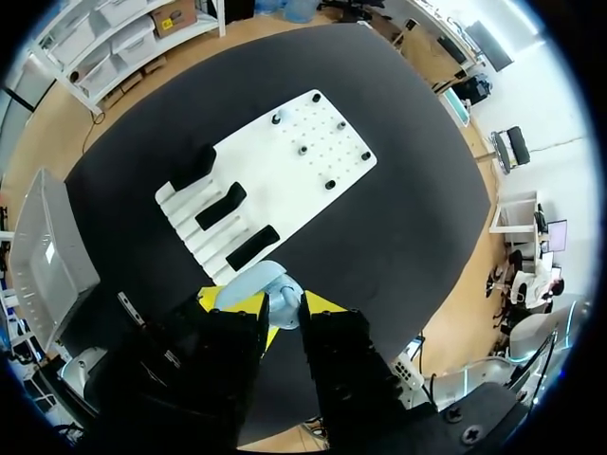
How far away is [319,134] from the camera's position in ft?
0.894

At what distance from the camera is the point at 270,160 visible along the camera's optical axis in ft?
0.843

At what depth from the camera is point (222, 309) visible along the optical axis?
90mm

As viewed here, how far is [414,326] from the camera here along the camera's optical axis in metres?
0.302

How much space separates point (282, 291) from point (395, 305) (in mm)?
285

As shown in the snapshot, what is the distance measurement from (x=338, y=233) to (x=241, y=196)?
0.142 m

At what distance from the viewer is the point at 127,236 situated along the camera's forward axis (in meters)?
0.219

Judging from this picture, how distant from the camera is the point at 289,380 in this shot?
9.91 inches

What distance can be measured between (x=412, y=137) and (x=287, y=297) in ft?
1.248

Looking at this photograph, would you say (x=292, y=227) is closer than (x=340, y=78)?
Yes

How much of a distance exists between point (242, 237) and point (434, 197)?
1.177 ft

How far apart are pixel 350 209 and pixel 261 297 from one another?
21.8cm

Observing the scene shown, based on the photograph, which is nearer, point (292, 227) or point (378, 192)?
point (292, 227)

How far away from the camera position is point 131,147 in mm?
224

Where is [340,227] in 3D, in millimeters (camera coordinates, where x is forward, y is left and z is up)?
(278, -68, -8)

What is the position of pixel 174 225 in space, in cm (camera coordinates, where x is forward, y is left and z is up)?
(22.8, 15.0, -0.5)

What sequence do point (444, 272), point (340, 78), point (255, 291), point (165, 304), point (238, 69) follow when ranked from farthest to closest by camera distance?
point (444, 272), point (340, 78), point (238, 69), point (165, 304), point (255, 291)

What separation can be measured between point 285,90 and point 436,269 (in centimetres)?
43.1

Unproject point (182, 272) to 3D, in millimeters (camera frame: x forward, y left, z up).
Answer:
(234, 146, -69)

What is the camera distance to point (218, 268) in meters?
0.237

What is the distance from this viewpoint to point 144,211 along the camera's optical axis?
0.744ft

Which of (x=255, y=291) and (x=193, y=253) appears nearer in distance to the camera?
(x=255, y=291)

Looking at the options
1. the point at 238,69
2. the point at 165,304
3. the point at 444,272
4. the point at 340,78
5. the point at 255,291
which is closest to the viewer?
the point at 255,291
